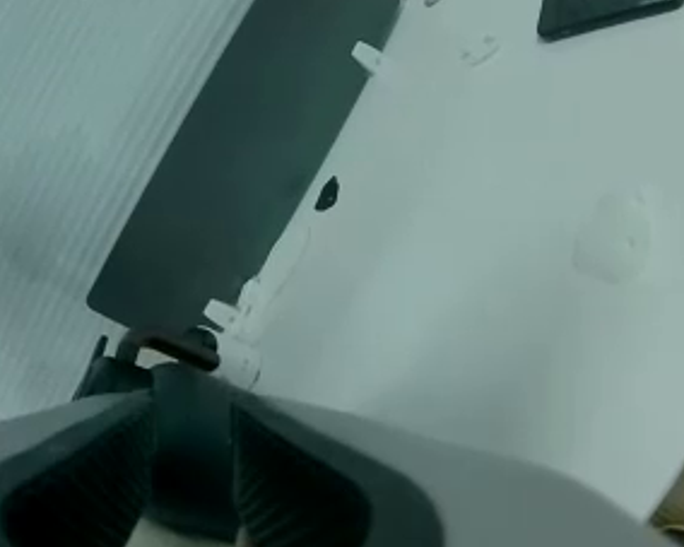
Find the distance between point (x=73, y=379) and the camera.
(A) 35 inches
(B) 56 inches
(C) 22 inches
(C) 22 inches

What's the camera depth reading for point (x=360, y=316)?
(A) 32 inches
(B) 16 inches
(B) 16 inches

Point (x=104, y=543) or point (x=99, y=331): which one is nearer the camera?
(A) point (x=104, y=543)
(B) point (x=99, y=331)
(A) point (x=104, y=543)

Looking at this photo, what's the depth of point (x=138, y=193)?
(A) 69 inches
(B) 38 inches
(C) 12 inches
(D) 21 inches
(D) 21 inches

